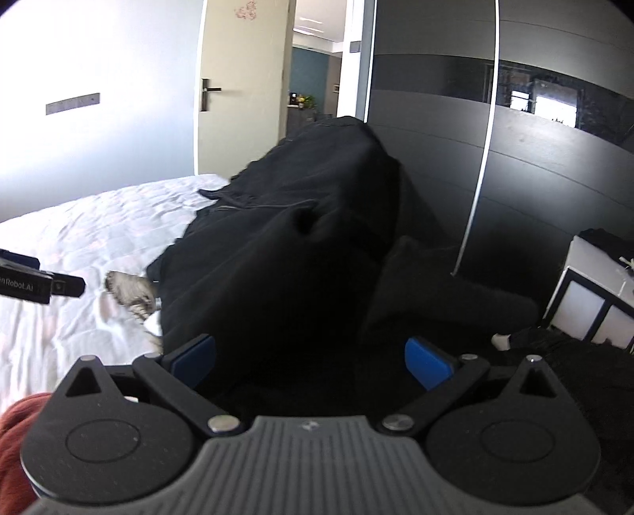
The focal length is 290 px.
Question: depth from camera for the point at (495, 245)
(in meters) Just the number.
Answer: 1.25

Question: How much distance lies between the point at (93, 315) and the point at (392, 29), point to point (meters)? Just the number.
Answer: 1.97

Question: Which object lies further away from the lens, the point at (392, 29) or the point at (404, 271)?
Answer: point at (392, 29)

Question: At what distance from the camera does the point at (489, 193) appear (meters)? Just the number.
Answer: 1.20

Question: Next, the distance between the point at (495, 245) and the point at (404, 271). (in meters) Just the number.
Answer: 1.34

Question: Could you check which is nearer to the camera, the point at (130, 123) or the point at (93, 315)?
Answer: point at (93, 315)

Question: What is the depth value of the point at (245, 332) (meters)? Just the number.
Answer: 0.21

